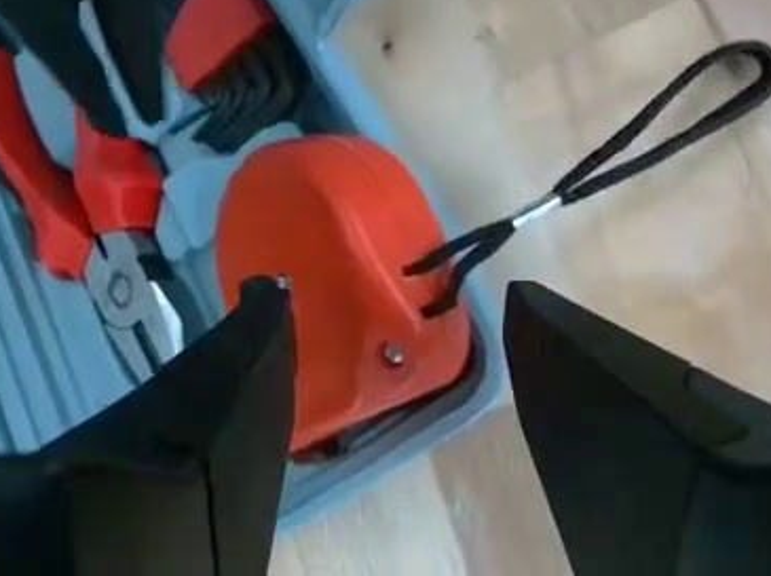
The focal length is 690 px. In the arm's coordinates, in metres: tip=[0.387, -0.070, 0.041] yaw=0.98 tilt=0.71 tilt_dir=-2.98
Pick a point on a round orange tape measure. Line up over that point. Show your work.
Round orange tape measure: at (341, 319)
Spot straight below the gripper: (431, 315)
Error right in the image ~ -0.017 m
Error up in the image ~ 0.000 m
Image right, in the arm's axes = (cos(yaw), sin(yaw)) = (cos(0.98), sin(0.98)) = (0.557, 0.830)
Image up, in the arm's axes = (-sin(yaw), cos(yaw)) = (-0.830, 0.557)
Move = error right * image right + error up * image up = -0.017 * (0.557, 0.830) + 0.000 * (-0.830, 0.557) = (-0.009, -0.014) m
New position = tip + move = (0.387, -0.070) + (-0.009, -0.014) = (0.378, -0.084) m
Distance to move = sqrt((-0.009)**2 + (-0.014)**2) = 0.017 m
Lined up to begin with (within 0.02 m)? 0.017 < 0.02, so yes
